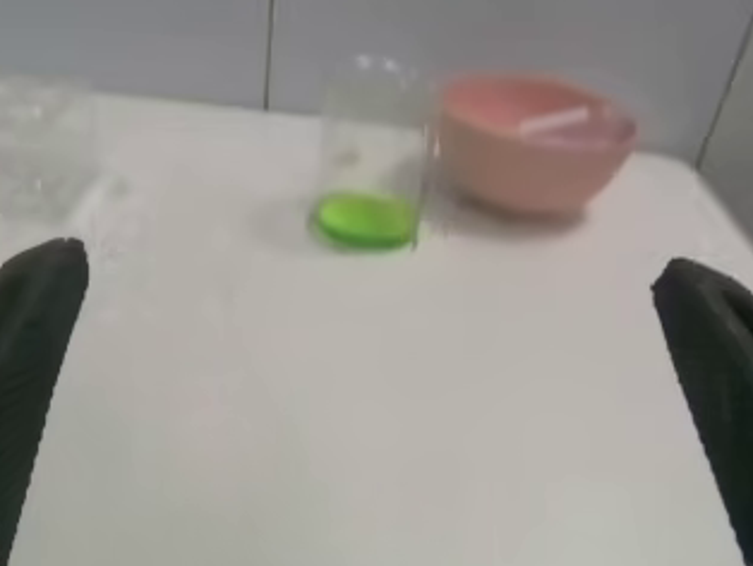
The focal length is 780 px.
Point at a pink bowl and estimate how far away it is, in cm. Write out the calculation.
Pixel: (535, 176)
Opposite edges: (441, 139), (630, 152)
Size in the image = √((630 − 441)² + (152 − 139)²) = 189 px
True size ≈ 12.6 cm
Distance from the camera = focal length × true size / size in the image = 780 × 12.6 / 189 = 52.0 cm
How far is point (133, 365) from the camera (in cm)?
40.0
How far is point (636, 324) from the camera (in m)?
0.467
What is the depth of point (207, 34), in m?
0.692
